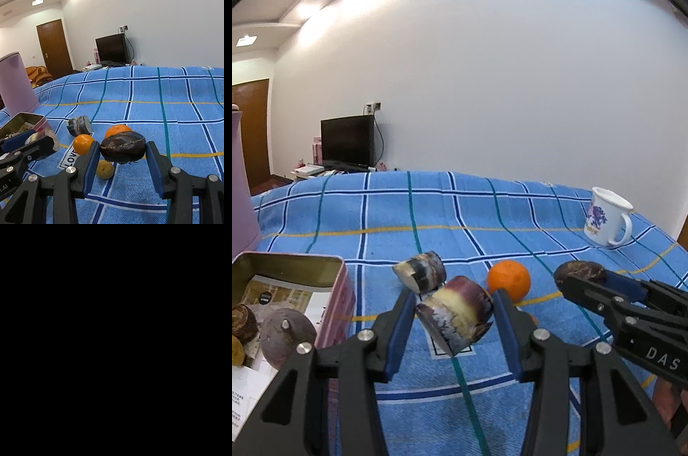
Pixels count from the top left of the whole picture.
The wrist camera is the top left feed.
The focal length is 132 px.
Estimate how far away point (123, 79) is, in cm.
37.2
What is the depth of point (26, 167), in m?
0.092
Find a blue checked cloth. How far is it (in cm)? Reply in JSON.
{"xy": [184, 134], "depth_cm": 20.3}
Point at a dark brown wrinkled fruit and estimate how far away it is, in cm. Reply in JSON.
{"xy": [123, 149], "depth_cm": 10.5}
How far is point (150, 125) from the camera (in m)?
0.240
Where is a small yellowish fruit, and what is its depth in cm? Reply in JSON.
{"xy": [104, 169], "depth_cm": 15.6}
